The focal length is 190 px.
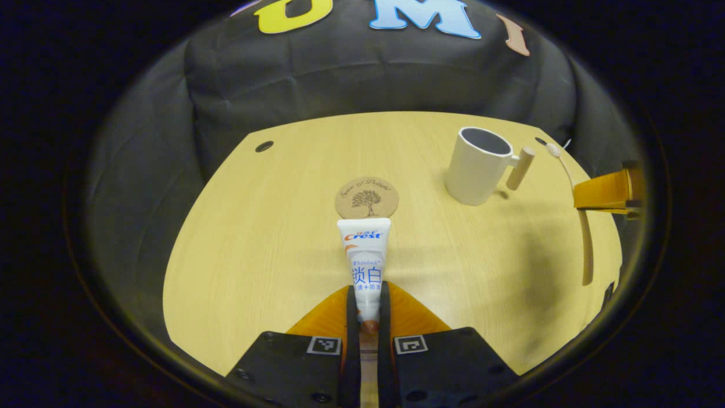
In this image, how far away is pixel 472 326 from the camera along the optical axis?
13.0 cm

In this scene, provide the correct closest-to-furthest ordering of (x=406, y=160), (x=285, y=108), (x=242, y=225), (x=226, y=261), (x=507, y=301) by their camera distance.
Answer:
(x=507, y=301)
(x=226, y=261)
(x=242, y=225)
(x=406, y=160)
(x=285, y=108)

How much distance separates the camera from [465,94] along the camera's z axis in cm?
55.1

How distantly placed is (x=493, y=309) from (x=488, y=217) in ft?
0.490

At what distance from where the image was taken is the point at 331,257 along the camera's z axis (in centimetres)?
21.3

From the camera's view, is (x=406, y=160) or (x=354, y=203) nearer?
(x=354, y=203)

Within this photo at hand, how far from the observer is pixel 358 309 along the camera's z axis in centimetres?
10.9

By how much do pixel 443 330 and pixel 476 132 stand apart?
283mm

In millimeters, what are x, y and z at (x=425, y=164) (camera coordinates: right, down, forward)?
(116, -84, 322)

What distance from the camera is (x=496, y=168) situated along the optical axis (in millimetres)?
184

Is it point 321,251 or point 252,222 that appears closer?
point 321,251

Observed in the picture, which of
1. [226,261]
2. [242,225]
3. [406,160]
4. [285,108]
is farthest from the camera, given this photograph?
[285,108]

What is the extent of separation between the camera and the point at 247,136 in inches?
21.55

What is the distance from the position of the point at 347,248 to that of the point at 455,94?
2.587 feet

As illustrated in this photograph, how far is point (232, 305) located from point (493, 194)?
442 millimetres

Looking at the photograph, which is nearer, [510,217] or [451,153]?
[510,217]

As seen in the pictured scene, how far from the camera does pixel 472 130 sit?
8.73 inches

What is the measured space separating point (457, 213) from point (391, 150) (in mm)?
202

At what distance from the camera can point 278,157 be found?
1.294 ft

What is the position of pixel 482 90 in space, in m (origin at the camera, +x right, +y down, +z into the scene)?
(0.506, -0.552, 0.517)

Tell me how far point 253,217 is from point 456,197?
1.070 feet

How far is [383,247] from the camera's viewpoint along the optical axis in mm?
149

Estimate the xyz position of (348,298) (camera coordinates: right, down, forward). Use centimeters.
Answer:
(-1.0, 7.6, 11.4)
